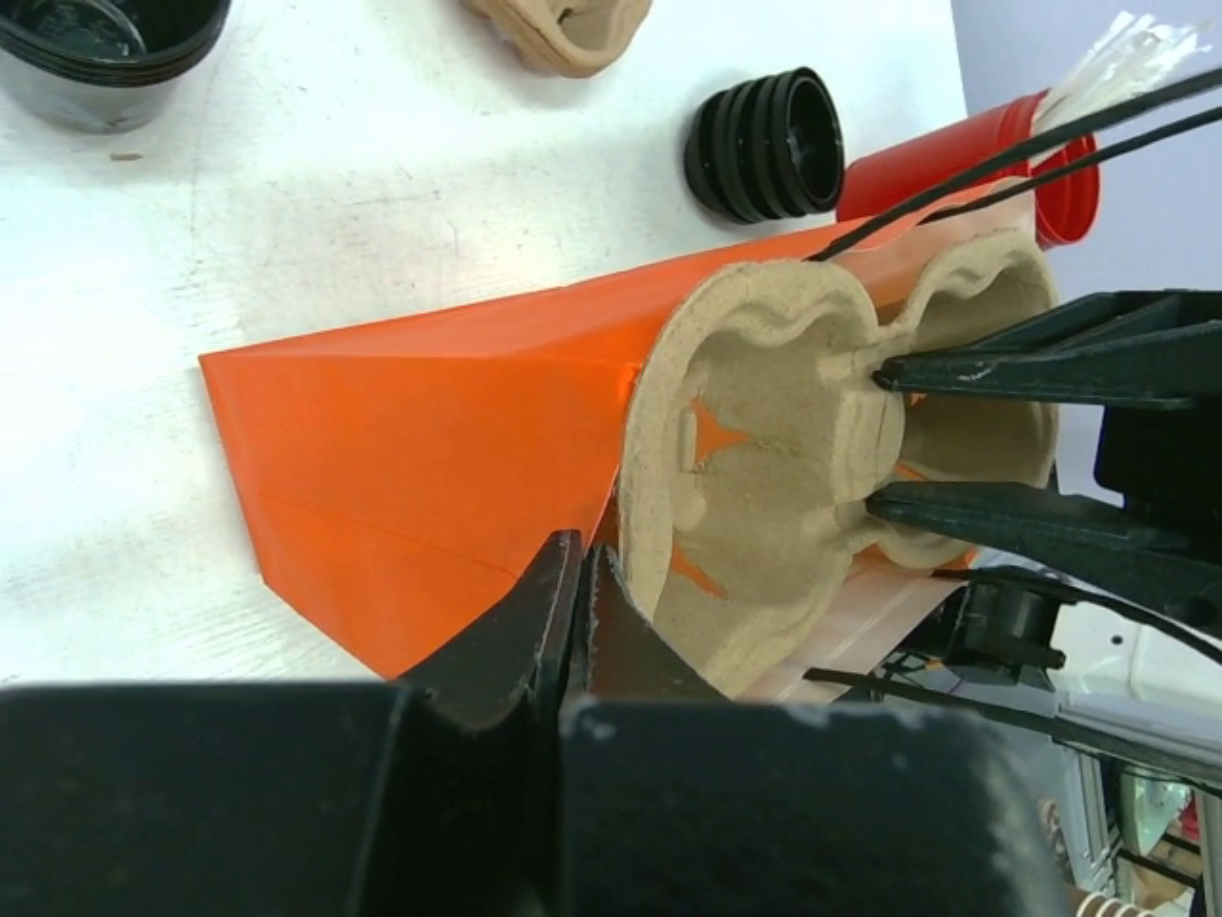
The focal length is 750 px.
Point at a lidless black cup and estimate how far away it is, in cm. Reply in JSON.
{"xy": [766, 148], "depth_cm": 46.0}
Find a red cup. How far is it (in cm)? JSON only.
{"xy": [905, 170], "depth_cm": 55.7}
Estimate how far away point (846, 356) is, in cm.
20.1
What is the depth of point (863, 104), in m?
0.62
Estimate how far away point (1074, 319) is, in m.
0.22
